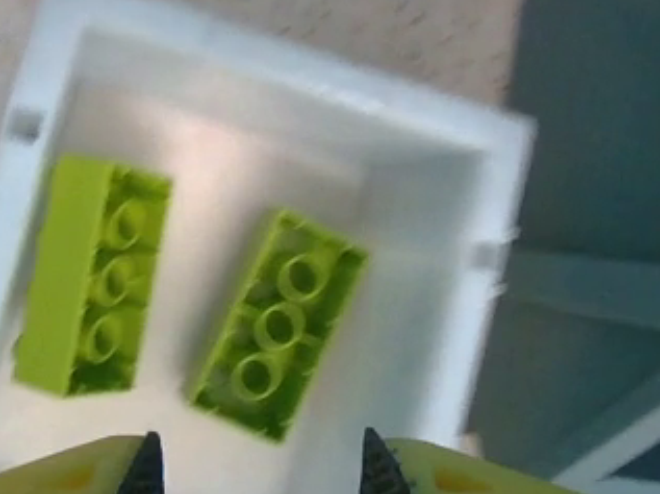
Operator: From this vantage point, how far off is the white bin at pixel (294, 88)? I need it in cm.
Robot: 18.5
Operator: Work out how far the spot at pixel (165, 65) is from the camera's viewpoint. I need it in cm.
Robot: 19.1
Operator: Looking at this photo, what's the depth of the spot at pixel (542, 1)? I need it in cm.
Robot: 27.4
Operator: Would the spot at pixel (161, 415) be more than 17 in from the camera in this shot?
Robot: No.
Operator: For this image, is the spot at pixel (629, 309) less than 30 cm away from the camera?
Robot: Yes.
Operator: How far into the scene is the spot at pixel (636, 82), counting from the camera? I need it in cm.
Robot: 21.5
